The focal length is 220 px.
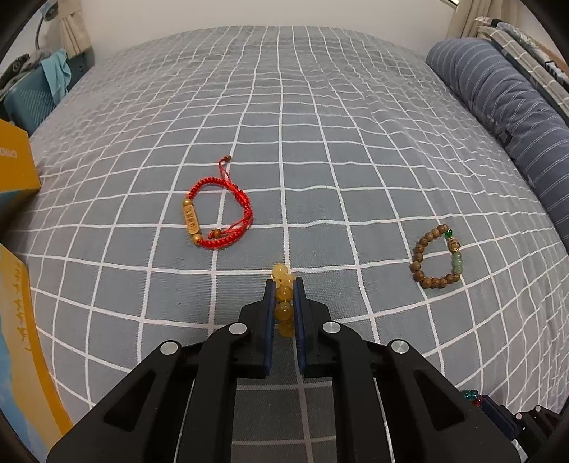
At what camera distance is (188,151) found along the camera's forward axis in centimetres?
21.1

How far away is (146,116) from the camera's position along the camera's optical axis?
0.887ft

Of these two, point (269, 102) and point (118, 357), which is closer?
point (118, 357)

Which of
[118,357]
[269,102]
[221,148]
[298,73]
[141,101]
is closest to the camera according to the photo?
[118,357]

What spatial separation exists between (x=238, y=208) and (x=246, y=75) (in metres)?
0.36

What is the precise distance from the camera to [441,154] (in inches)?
10.20

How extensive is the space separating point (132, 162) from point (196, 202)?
0.12 m

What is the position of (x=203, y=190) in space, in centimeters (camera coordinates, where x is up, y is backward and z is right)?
(3.6, -17.9, -7.0)

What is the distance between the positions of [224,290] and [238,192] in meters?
0.08

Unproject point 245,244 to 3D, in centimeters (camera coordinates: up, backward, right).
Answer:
(-0.9, -15.3, -2.7)

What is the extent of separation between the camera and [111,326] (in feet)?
0.35

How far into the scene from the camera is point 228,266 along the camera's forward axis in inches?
5.62

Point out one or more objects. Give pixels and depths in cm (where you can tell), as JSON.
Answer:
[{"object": "grey checked bedspread", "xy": [321, 142], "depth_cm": 23.1}, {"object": "brown wooden bead bracelet", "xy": [437, 259]}, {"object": "yellow bead bracelet", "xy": [283, 304]}, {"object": "red cord bracelet", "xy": [218, 217]}, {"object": "striped blue pillow", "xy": [508, 117]}]

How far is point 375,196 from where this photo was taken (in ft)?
0.62

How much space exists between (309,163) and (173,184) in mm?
131

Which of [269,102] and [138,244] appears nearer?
[138,244]

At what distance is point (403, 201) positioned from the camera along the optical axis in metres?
0.19

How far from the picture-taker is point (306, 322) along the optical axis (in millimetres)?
80
